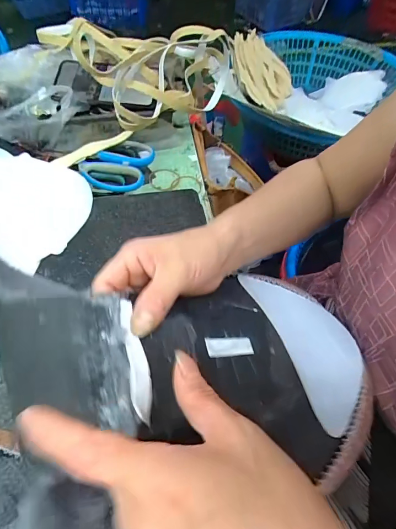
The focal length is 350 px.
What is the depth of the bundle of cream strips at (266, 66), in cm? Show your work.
Edges: (234, 35), (288, 97)
Actual size ≈ 22.7 cm
Apparent size = √((288 - 234)² + (97 - 35)²) = 82 px
Distance from the camera = focal length × actual size / apparent size = 350 × 22.7 / 82 = 96.9 cm
